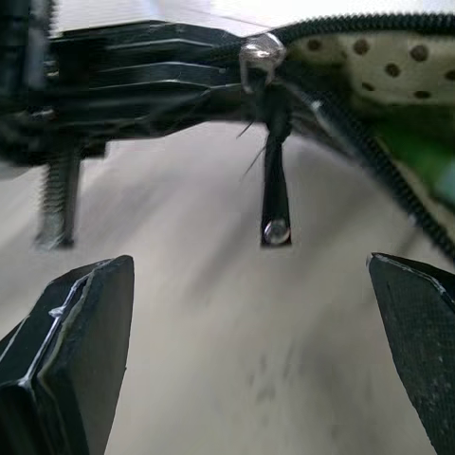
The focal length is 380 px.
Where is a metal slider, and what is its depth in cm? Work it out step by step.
Location: (263, 51)
Opposite edges: (240, 53), (274, 71)
Apparent size = sqrt((274 - 240)^2 + (71 - 53)^2) = 38 px
Actual size: about 1.0 cm
Depth = focal length * actual size / apparent size = 380 * 1.0 / 38 = 10.0 cm
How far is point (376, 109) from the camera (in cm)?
10.0
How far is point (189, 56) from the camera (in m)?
0.112
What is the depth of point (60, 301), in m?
0.070
